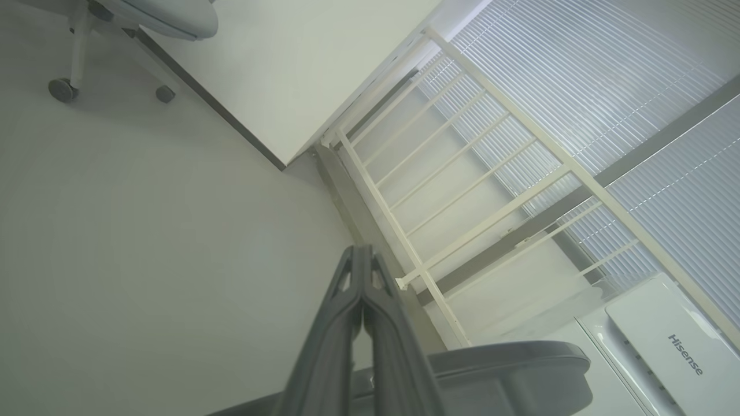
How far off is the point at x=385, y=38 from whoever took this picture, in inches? 42.2 inches.
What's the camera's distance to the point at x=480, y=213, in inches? 43.4 inches.
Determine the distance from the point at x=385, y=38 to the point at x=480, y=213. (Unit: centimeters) 77.1 centimeters.
